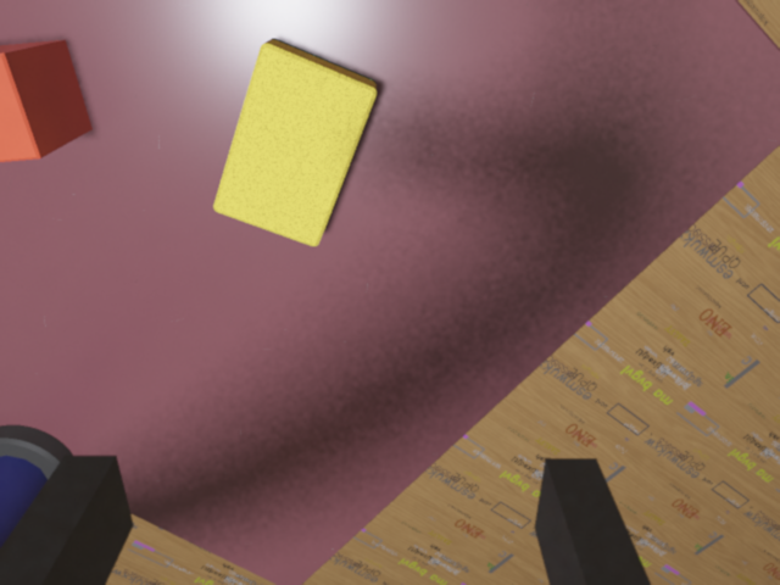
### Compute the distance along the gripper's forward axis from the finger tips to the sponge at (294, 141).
Around 29 cm.

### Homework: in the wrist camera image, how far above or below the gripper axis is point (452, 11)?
7 cm up.

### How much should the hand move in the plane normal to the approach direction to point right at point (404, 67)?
2 cm right, 4 cm up.

